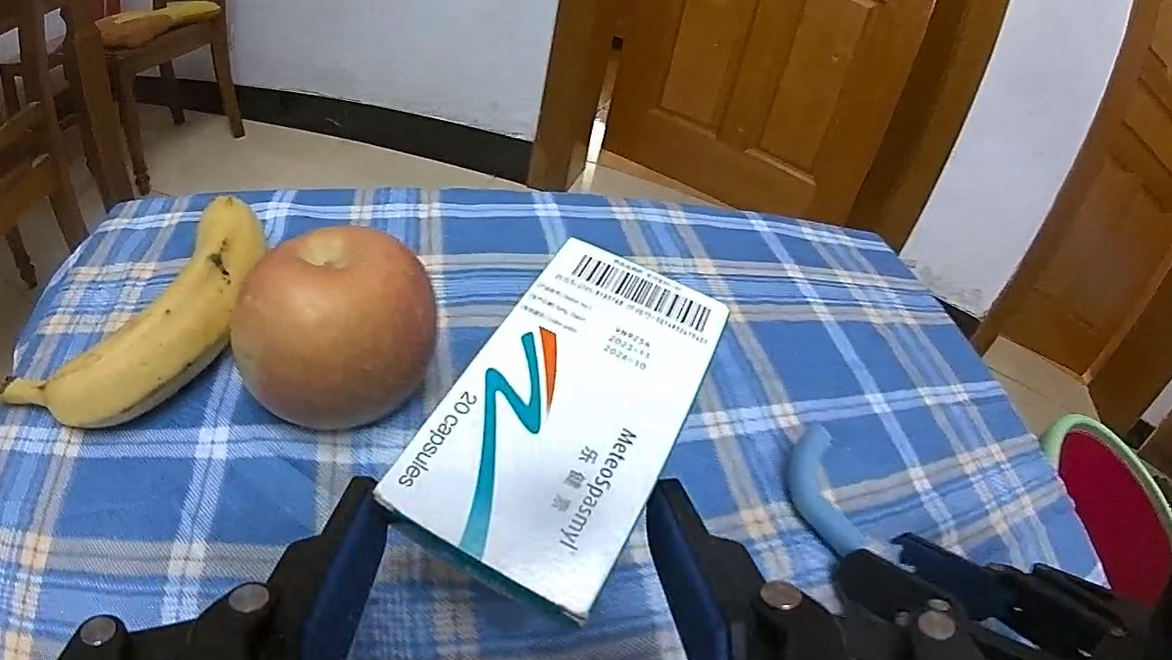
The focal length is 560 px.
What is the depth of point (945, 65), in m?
0.851
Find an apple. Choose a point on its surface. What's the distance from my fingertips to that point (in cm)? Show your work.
Where the fingertips would meet: pixel (521, 491), depth ≈ 13.1 cm
Apple: pixel (336, 317), depth ≈ 15.4 cm
Ahead = object depth - fingertip depth = 15.4 - 13.1 = 2.3 cm
Right of the fingertips ≈ -5.4 cm
Down from the fingertips ≈ -4.3 cm
Straight-line distance = √(ahead² + right² + down²) = √(2.3² + (-5.4)² + (-4.3)²) = 7.3 cm
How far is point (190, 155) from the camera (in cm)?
140.6
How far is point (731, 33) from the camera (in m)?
1.249
